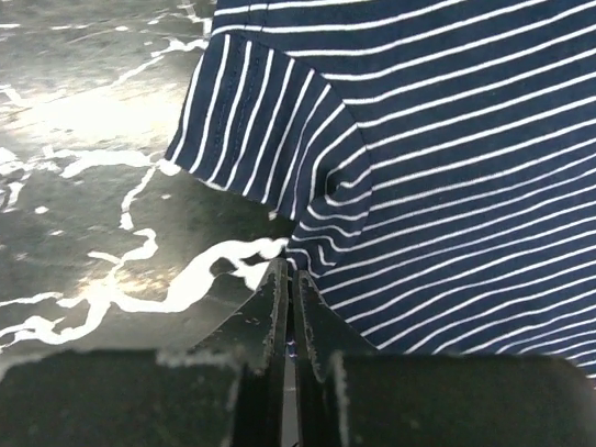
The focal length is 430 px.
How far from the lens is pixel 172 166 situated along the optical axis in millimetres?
138

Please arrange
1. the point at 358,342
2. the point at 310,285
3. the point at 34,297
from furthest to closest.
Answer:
the point at 34,297
the point at 310,285
the point at 358,342

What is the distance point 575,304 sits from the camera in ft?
0.54

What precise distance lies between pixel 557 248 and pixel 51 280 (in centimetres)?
18.0

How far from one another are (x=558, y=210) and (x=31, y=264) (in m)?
0.18

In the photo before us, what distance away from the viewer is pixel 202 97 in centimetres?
13.0

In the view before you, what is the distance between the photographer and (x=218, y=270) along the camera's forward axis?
0.15 meters

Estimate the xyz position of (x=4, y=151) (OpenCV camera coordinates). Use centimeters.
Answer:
(-9.0, -2.2, 13.0)

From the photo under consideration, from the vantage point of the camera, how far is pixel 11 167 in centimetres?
13.1

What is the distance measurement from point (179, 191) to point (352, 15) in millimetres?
77

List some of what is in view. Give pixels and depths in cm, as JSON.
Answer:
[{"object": "underwear", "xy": [456, 141], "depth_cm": 14.1}]

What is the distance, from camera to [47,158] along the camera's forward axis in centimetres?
13.2

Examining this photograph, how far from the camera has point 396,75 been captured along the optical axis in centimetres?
13.4

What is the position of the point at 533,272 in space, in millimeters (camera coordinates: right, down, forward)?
(88, 18, 159)

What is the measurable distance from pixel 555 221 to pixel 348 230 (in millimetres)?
76

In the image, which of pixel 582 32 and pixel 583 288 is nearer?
pixel 582 32

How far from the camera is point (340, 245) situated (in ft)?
0.48

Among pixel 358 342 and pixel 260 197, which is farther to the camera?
pixel 260 197
